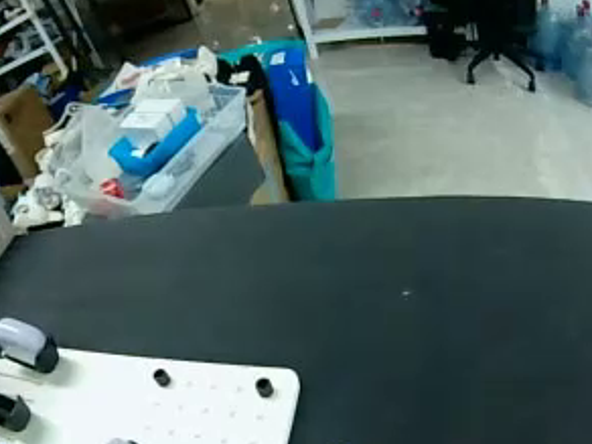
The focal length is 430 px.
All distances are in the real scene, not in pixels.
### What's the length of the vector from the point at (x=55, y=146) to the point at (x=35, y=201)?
24.7 cm

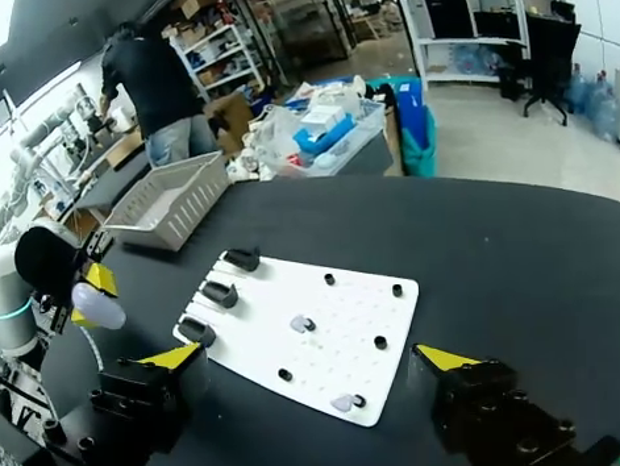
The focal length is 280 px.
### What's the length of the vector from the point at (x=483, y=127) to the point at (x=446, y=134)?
35.1 cm

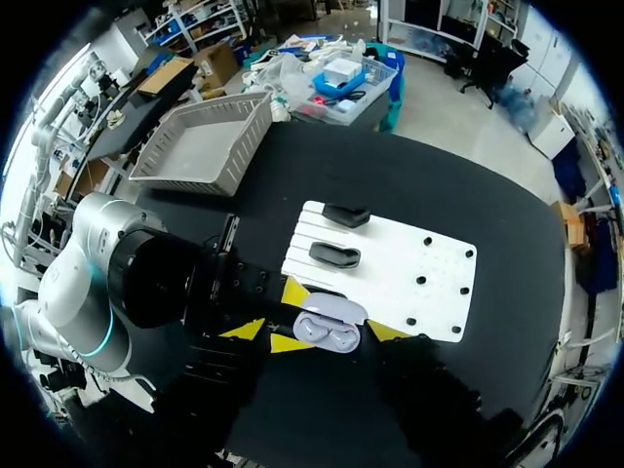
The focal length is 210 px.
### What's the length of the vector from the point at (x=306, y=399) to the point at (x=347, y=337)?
20.9 cm

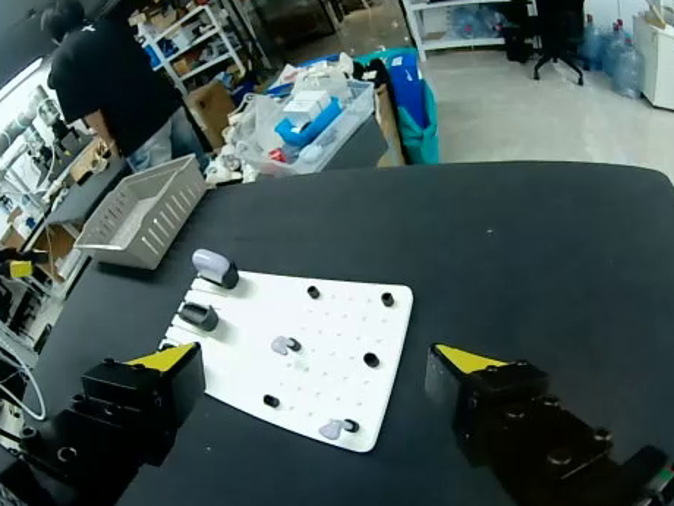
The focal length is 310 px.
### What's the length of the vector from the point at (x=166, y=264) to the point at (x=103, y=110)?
84.3 cm

